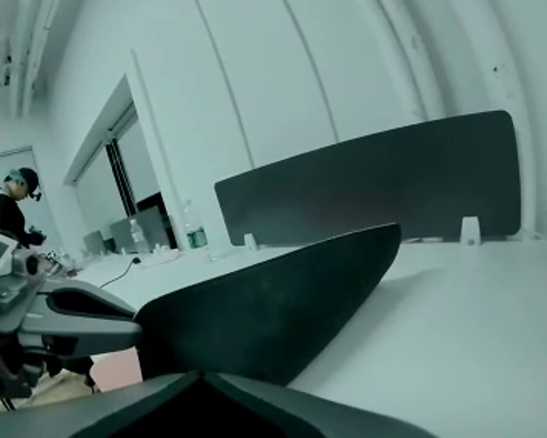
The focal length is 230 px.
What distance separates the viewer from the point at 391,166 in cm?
51.4

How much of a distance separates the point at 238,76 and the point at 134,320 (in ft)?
2.746

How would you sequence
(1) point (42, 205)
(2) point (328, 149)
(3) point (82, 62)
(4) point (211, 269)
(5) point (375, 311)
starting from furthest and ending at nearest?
(1) point (42, 205) → (3) point (82, 62) → (4) point (211, 269) → (2) point (328, 149) → (5) point (375, 311)

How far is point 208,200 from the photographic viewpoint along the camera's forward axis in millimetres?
971

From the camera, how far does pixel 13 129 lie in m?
1.602

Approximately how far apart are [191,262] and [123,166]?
4.210ft

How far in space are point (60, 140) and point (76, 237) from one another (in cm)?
117.2

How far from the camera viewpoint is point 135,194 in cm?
158.8

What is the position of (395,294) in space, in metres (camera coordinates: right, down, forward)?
(0.195, 0.109, 0.351)

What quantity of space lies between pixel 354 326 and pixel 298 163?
43.1 centimetres

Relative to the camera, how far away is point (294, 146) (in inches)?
29.38

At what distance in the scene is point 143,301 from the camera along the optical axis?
499mm

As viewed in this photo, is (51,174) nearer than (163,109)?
No

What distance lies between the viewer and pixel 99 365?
258 mm

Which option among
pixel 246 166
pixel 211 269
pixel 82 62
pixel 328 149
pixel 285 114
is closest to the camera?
pixel 328 149

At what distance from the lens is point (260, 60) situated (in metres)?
0.711

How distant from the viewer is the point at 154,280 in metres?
0.673

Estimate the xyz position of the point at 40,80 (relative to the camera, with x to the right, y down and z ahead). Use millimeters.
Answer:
(-2624, -1916, 1798)

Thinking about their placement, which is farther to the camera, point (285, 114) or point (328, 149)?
point (285, 114)

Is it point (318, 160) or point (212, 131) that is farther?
point (212, 131)

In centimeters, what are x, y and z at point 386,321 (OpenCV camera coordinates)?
(15.6, 12.8, 29.0)

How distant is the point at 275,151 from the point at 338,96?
0.828 feet

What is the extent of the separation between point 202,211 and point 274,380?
888mm
